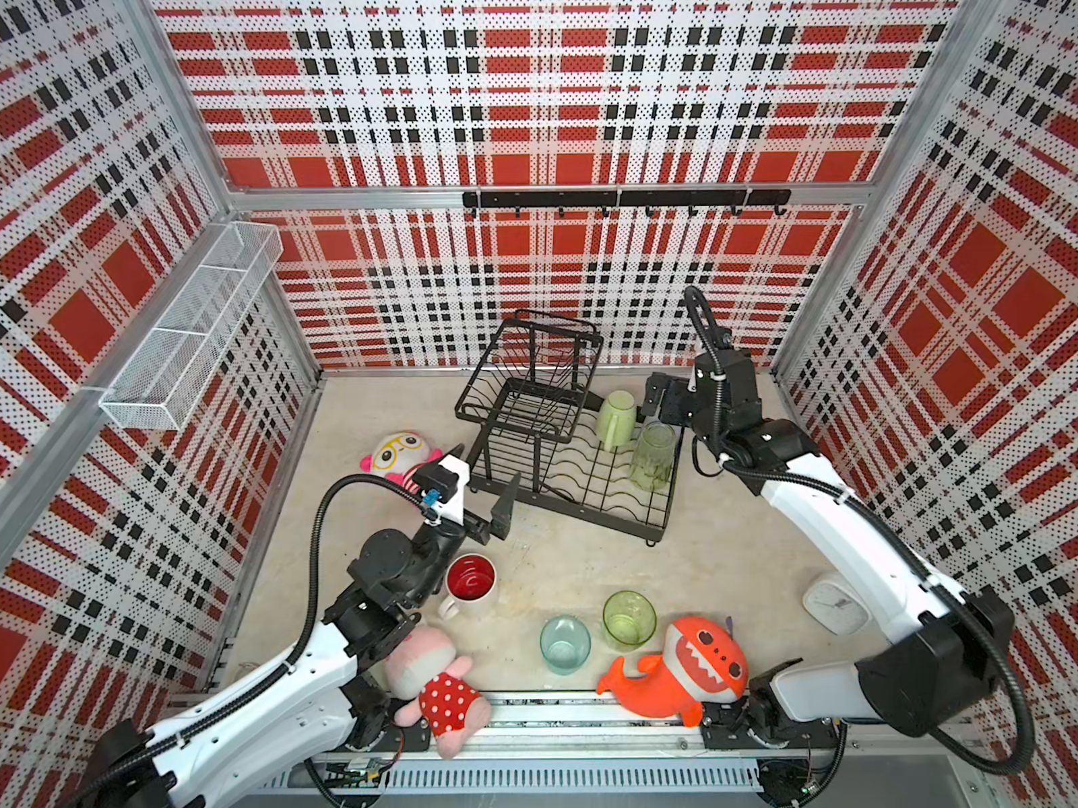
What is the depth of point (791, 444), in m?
0.534
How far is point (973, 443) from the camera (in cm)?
73.3
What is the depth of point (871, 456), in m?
0.959
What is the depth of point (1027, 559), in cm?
65.4
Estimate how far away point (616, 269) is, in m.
1.074
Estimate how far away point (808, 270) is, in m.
1.055
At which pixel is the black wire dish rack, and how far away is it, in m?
(536, 442), 0.823 m
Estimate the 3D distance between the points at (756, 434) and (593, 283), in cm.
65.0
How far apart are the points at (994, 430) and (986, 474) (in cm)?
6.6
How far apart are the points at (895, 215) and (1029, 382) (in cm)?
39.7
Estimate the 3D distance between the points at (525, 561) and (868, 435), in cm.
71.2
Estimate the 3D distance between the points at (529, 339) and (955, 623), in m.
0.759
